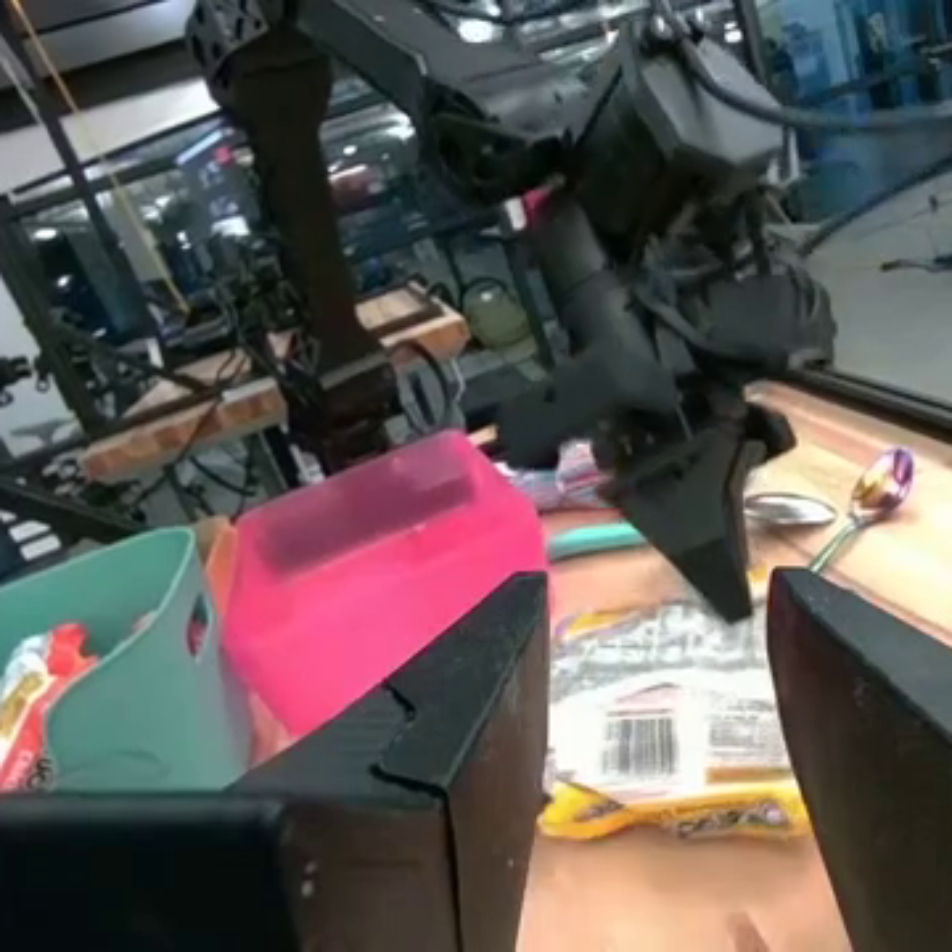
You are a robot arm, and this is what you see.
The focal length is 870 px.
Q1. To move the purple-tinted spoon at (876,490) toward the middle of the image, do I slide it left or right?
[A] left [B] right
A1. A

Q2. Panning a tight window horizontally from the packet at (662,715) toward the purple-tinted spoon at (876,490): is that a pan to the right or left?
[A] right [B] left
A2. A

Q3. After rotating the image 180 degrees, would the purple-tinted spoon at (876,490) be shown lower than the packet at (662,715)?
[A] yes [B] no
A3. A

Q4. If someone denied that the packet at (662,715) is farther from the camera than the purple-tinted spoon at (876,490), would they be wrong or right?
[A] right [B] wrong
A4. A

